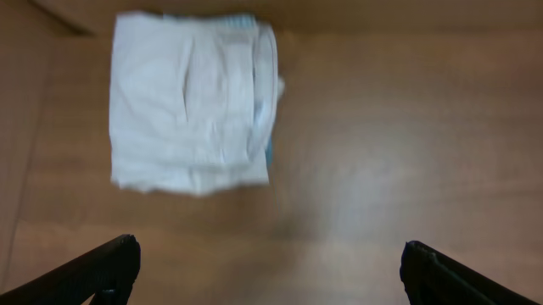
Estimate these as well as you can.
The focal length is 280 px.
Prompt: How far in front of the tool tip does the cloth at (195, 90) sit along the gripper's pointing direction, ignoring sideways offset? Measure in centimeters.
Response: The cloth at (195, 90) is 34 cm ahead.

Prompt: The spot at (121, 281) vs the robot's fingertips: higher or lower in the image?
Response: The spot at (121, 281) is lower in the image.

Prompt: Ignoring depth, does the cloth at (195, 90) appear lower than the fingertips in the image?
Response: No.

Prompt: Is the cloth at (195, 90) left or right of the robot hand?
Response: I'd say left.

